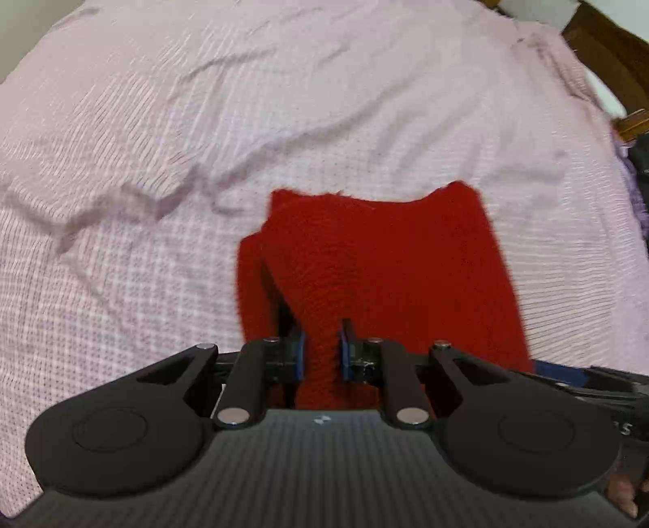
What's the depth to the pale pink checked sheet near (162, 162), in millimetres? 262
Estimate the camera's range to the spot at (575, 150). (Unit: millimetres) 532
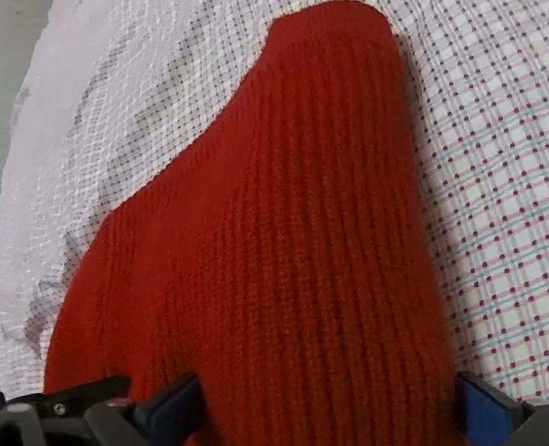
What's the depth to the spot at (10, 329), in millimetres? 458
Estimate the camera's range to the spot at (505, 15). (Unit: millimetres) 159
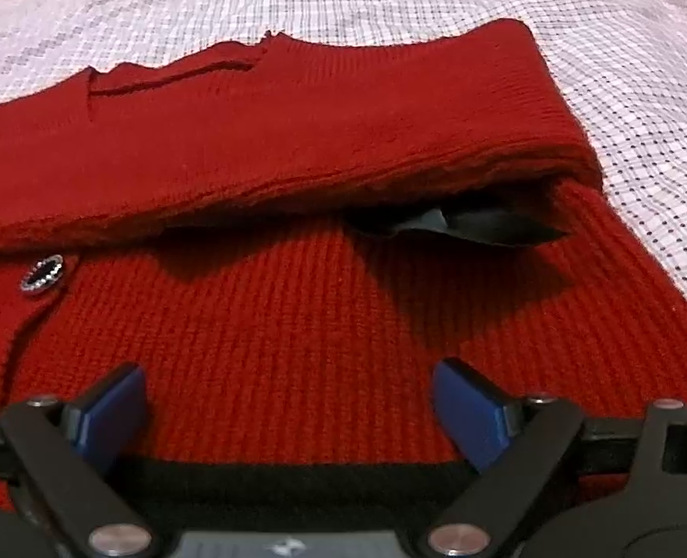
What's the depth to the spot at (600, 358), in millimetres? 151
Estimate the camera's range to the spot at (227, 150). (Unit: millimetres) 248
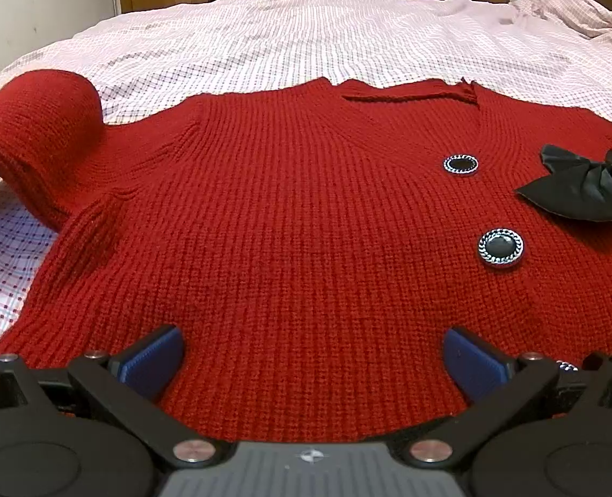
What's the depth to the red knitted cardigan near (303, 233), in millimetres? 187
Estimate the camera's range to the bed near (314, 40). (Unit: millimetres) 504
